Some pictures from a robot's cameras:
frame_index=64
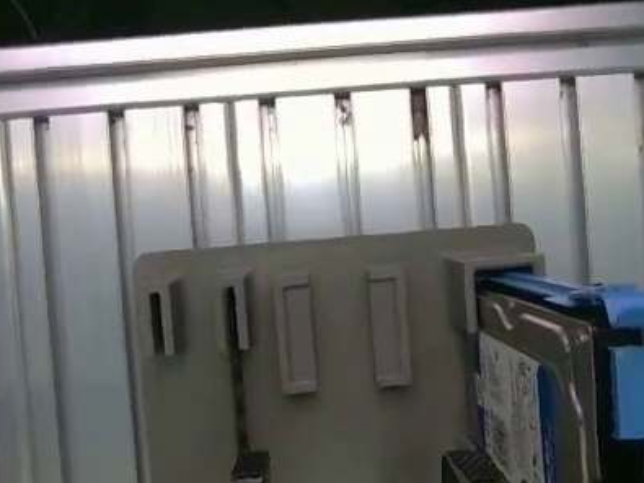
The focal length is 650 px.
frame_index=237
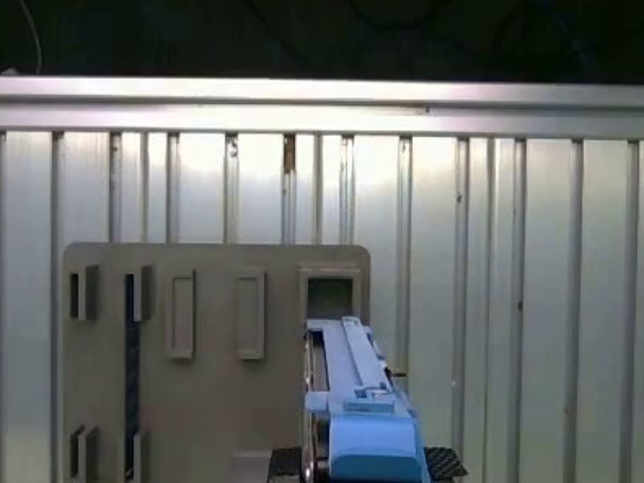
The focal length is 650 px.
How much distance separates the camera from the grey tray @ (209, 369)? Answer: I'd say 44.0 cm.
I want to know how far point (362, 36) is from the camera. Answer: Around 126.3 cm.
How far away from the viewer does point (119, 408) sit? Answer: Approximately 43.6 cm.
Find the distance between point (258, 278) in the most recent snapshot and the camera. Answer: About 42.9 cm.
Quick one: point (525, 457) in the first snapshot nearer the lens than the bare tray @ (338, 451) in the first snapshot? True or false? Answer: True.
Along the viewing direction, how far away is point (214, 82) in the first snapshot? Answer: About 34.1 cm from the camera.
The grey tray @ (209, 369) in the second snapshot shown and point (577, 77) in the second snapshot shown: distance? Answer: approx 109.8 cm
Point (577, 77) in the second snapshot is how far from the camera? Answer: Depth: 127.4 cm.
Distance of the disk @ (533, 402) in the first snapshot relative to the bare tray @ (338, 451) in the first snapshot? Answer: Somewhere around 13.1 cm.
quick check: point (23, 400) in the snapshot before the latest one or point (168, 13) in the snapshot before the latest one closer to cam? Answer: That's point (23, 400) in the snapshot before the latest one.
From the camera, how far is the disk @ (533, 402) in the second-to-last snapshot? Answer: Somewhere near 23.7 cm.
